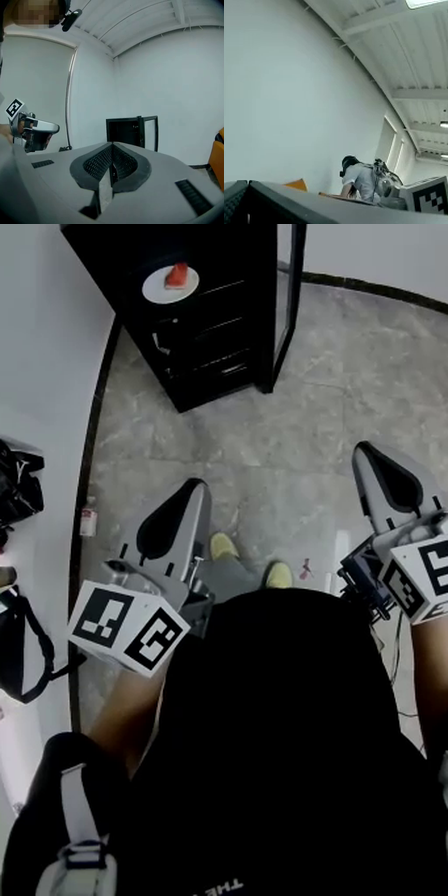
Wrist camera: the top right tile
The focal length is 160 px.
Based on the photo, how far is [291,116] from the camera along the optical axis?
167.9 centimetres

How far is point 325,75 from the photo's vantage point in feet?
6.787

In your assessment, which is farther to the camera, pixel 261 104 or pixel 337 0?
pixel 337 0

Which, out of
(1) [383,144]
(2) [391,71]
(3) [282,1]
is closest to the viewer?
(3) [282,1]

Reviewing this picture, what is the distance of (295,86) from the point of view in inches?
66.82

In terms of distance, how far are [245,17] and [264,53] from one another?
0.388 meters

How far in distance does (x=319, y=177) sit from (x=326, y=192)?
13.27 inches

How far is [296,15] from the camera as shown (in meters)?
1.668

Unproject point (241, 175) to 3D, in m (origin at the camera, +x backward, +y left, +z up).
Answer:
(-1.273, 0.796, -0.616)

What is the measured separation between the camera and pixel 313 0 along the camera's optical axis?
5.436 ft

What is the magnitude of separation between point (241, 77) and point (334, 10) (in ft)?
4.840

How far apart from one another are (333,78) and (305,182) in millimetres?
1343

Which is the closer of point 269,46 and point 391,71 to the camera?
point 269,46

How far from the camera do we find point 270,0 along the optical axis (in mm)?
1390

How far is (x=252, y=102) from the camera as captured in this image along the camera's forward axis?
130.6 cm

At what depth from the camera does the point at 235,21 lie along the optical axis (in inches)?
43.39

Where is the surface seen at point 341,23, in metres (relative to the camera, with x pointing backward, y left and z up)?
(-2.037, -0.145, 1.102)

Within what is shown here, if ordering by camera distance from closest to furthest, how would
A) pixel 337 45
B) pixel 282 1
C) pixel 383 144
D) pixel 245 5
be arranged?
pixel 245 5, pixel 282 1, pixel 337 45, pixel 383 144

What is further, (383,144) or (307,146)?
(383,144)

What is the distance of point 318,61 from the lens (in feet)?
6.460

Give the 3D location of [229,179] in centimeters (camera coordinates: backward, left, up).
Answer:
(-118.1, 86.7, -64.5)

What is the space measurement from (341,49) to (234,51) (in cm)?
154.2

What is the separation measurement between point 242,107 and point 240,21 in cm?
80.3
